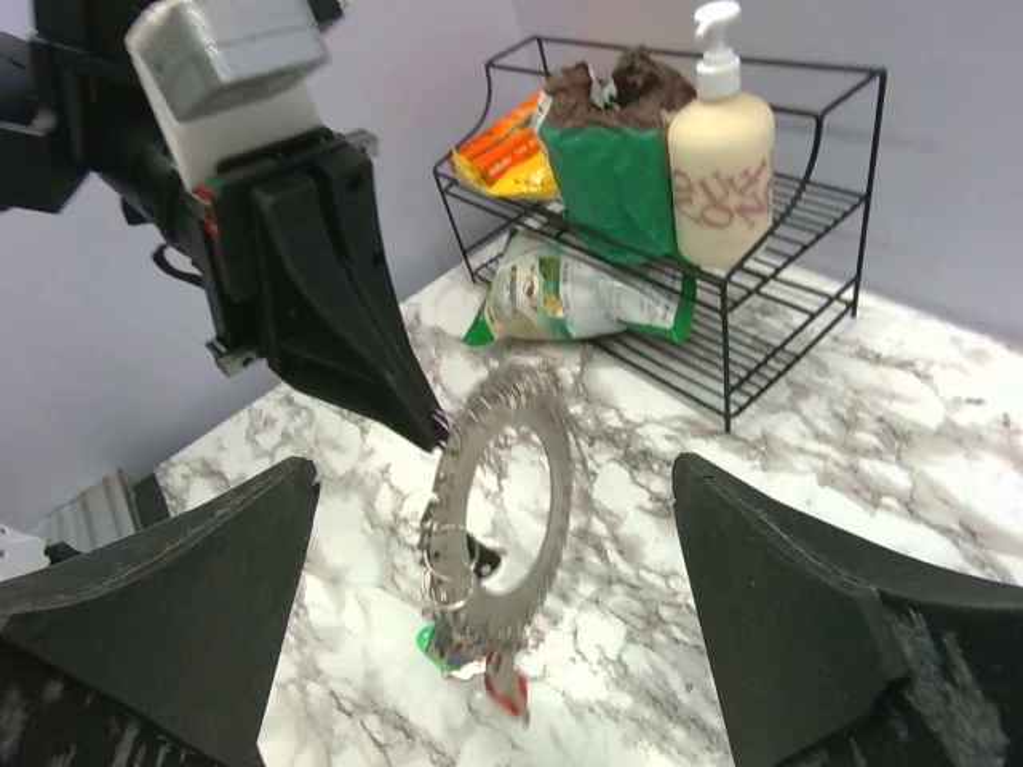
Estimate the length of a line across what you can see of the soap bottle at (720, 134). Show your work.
True size ≈ 7.7 cm
Edges: (667, 134), (774, 134)
Apparent size = 774 − 667 = 107 px
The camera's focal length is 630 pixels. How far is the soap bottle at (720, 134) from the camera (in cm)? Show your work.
Depth = focal length × true size / apparent size = 630 × 7.7 / 107 = 45.3 cm
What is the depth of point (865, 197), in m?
0.55
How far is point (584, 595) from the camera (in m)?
0.51
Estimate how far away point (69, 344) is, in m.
0.69
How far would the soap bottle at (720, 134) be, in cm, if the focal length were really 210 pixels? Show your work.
Depth = focal length × true size / apparent size = 210 × 7.7 / 107 = 15.1 cm
